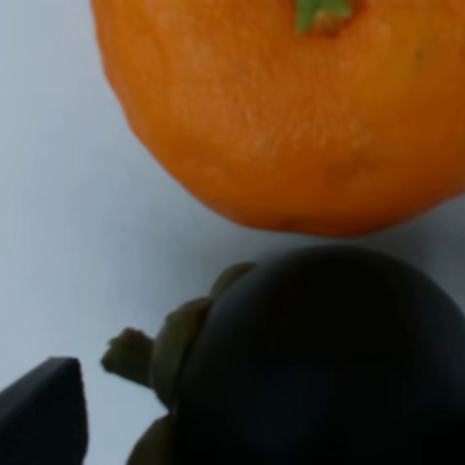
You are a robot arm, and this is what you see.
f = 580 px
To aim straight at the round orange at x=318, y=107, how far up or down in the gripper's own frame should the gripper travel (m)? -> 0.059 up
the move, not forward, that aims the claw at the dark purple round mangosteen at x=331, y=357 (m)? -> 0.003 to the right, then 0.020 up
